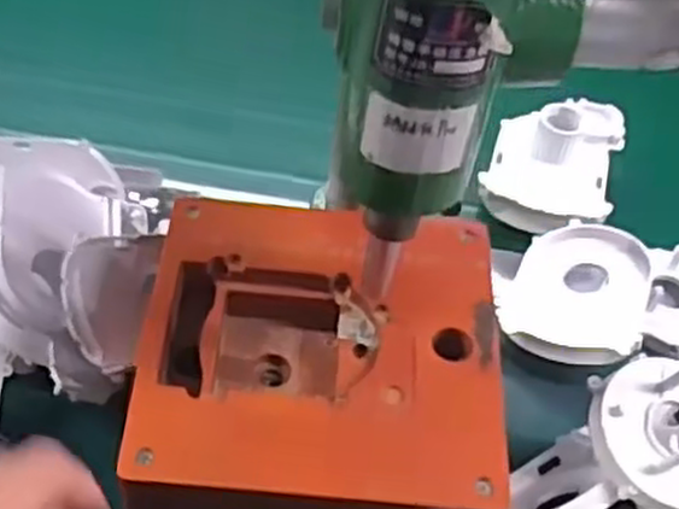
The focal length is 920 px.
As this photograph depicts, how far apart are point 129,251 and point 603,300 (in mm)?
239

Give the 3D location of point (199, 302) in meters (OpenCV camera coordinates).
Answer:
(-0.064, 0.022, 0.416)

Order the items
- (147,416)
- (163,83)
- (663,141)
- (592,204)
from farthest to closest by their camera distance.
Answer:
(163,83), (663,141), (592,204), (147,416)

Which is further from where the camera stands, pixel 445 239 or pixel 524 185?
pixel 524 185

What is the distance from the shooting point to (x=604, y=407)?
375 mm

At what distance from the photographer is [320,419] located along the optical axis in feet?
1.21

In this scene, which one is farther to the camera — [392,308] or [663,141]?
[663,141]

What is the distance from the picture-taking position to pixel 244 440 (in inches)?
14.17

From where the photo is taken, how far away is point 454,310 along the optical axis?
403 mm

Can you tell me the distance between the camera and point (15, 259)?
40.9cm

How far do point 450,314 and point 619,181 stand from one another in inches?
41.17

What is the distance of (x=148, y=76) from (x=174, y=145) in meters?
0.16

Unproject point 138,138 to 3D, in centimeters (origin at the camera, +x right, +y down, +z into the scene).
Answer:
(-46.0, -26.5, 208.9)

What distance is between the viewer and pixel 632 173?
4.493 feet

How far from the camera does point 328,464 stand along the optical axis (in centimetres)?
36.1

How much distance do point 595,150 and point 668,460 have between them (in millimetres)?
233

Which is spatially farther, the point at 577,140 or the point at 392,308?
the point at 577,140

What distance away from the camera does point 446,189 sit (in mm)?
301

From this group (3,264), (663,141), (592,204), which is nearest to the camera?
(3,264)

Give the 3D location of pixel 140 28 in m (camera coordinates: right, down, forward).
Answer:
(-0.424, -0.481, 1.961)

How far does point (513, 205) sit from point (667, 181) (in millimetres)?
904

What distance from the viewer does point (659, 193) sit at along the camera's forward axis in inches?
53.23

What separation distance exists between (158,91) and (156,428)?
1776mm
